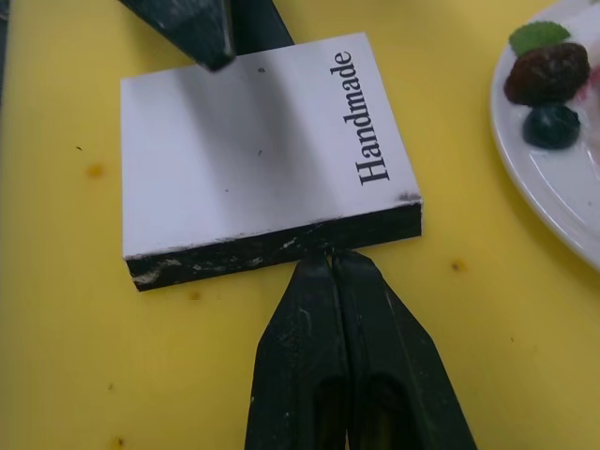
Relative to the camera, the point at <217, 196> sits at a depth of 98 millimetres.
Relative to the camera, the point at <379, 328> sits at a depth of 66 millimetres.
Ranking the point at <427, 367> and the point at <575, 435> by depth, the farther comes out as the point at <575, 435>.
